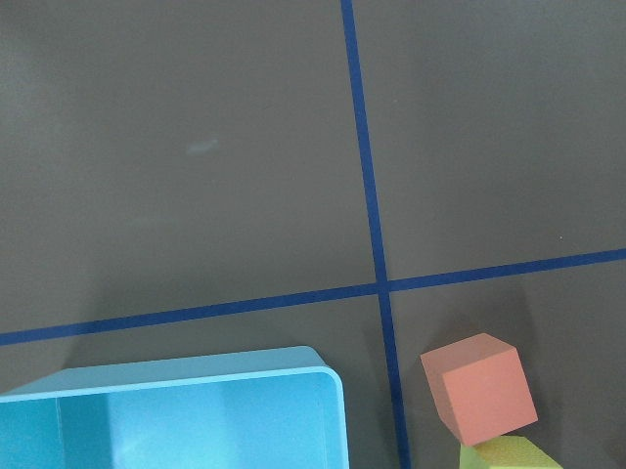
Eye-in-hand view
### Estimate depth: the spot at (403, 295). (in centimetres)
41.1 cm

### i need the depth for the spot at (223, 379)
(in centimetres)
30.6 cm

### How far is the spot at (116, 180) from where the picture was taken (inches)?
15.6 in

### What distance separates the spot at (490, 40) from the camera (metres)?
0.417 m

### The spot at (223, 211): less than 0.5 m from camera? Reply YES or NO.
YES

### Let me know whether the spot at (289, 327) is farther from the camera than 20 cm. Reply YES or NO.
YES

